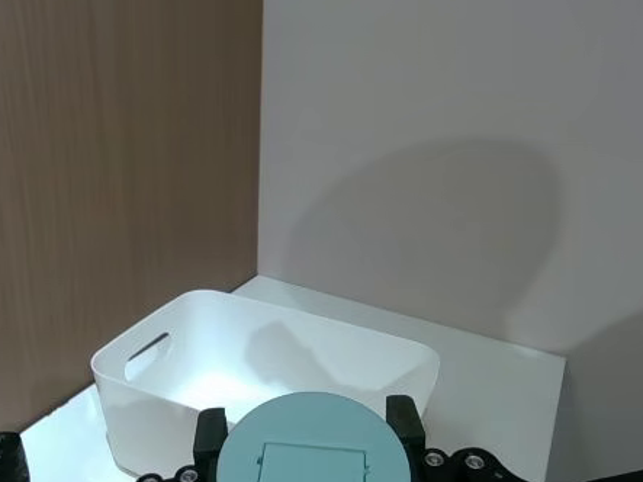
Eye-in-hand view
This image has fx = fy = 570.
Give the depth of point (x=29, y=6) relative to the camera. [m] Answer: 0.494 meters
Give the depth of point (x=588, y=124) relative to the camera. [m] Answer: 0.677 meters
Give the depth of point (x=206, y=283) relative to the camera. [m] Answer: 0.849 meters
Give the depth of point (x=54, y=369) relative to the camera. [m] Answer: 0.612 meters
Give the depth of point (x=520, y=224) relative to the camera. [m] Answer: 0.746 meters
